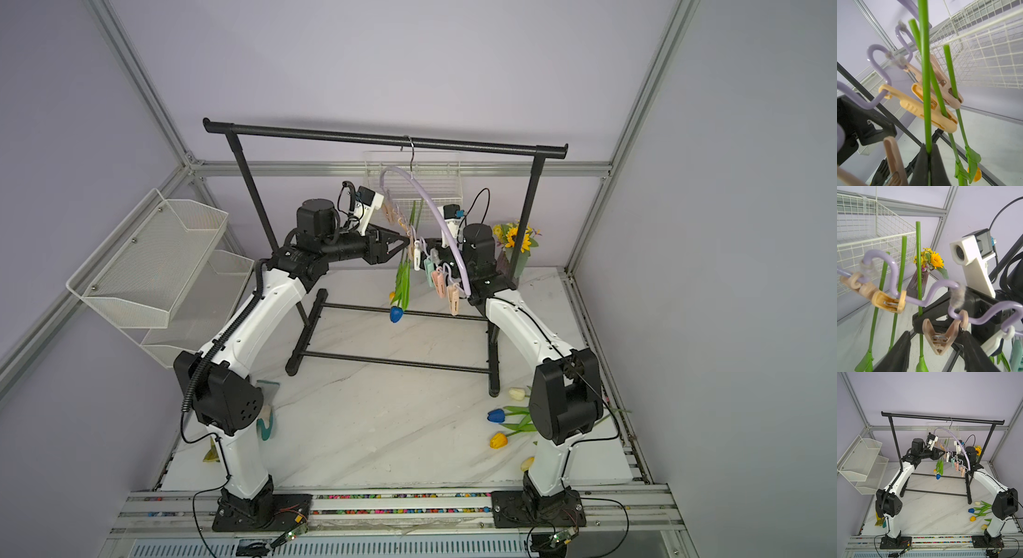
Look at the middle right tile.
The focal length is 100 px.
Input: How far the fingers are from the empty beige clothespin at (941, 340)? No need to be exact. Reply in plain English.
Output: The empty beige clothespin at (941, 340) lies roughly 0.02 metres from the fingertips.
